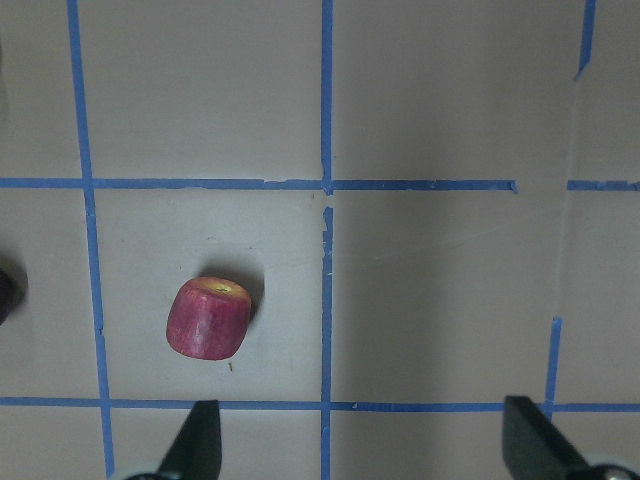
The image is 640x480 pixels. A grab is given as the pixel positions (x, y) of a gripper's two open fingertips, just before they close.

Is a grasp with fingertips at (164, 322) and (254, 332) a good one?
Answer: Yes

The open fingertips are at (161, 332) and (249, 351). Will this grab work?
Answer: Yes

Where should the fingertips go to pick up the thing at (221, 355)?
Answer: [[165, 303], [256, 329]]

